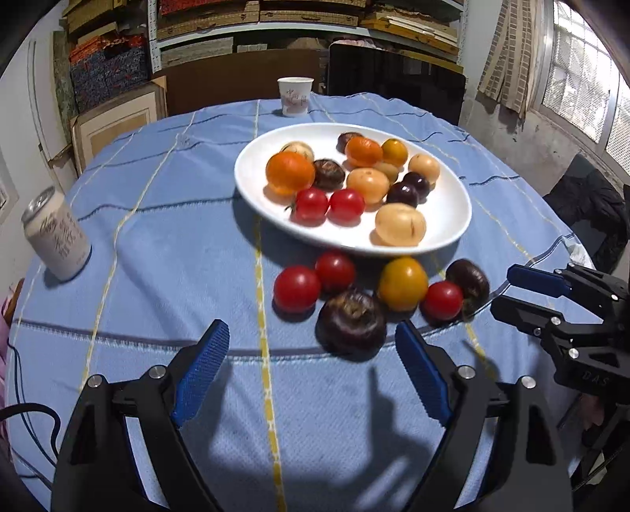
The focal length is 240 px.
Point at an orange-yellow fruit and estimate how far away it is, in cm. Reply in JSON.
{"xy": [289, 173], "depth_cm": 20.7}
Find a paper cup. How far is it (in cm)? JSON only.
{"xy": [294, 88], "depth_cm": 38.9}
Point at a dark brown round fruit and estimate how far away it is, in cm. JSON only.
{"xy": [329, 173], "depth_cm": 23.6}
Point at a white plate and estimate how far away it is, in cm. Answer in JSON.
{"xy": [447, 210], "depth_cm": 23.2}
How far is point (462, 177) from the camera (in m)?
0.289
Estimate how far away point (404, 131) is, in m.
0.431
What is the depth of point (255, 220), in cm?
22.6
